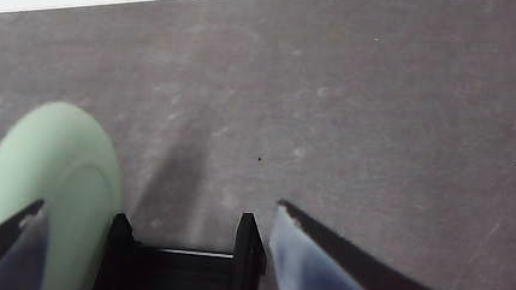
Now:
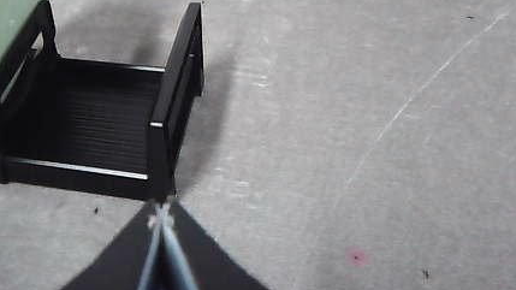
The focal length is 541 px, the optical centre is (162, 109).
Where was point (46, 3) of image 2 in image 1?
[121, 216]
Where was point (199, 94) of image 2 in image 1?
[263, 273]
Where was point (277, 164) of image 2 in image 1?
out of view
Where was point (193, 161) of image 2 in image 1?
out of view
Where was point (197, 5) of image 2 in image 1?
[250, 216]
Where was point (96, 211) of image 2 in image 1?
out of view
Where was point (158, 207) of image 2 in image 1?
on the gripper
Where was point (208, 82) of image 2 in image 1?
[271, 257]
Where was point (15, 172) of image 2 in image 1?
out of view
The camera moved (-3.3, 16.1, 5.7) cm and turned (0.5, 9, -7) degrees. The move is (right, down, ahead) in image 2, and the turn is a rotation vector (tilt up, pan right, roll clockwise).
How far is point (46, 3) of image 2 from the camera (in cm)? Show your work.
In image 1: (121, 216)
Lens distortion: small
Corrected for the turn = (121, 216) rotated by (-0.5, -9, 7) degrees = (20, 213)
Shift in y = 213 − 3 = 210 px
Pixels from centre = 213 − 109 = 104 px
Depth = (focal length × move down − pixels from centre × move ahead) ÷ shift = (541 × 16.1 − 104 × 5.7) ÷ 210 = (8710.1 − 592.8) ÷ 210 = 8117.3 ÷ 210 = 38.7 cm
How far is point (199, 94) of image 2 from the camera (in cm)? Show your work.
In image 1: (263, 273)
Lens distortion: small
Corrected for the turn = (263, 273) rotated by (-0.5, -9, 7) degrees = (157, 282)
Shift in y = 282 − 94 = 188 px
Pixels from centre = 282 − 109 = 173 px
Depth = (focal length × move down − pixels from centre × move ahead) ÷ shift = (541 × 16.1 − 173 × 5.7) ÷ 188 = (8710.1 − 986.1) ÷ 188 = 7724 ÷ 188 = 41.1 cm
